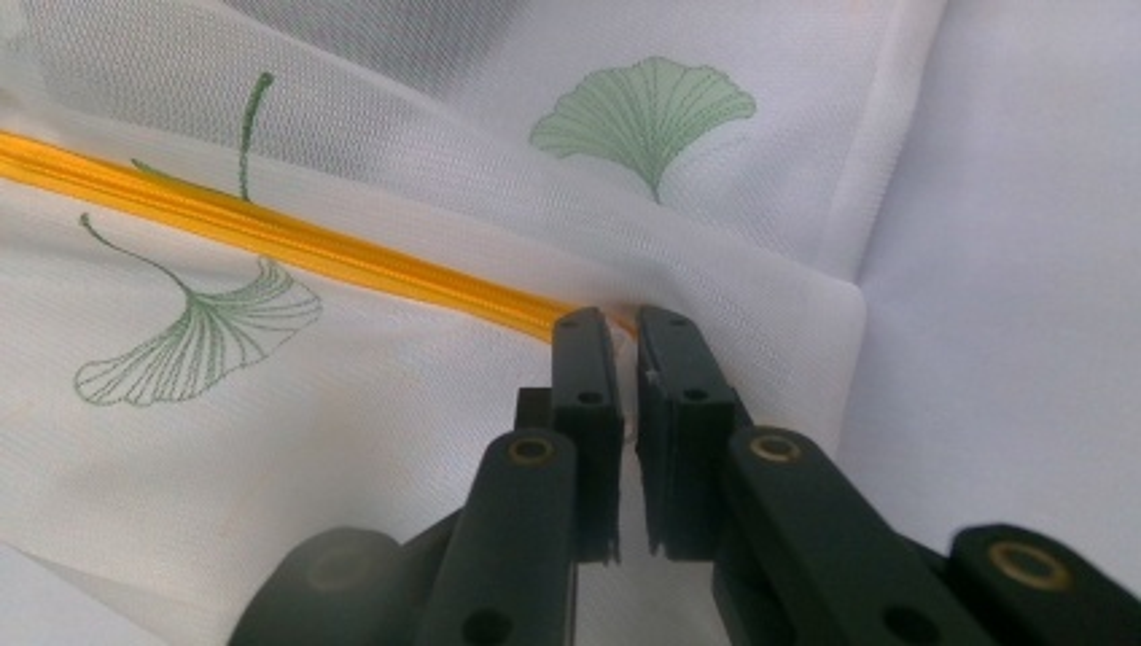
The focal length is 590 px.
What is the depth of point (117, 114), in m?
0.15
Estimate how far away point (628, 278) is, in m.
0.12
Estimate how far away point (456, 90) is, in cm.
14.4
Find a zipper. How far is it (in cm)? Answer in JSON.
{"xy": [173, 203], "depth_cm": 14.9}
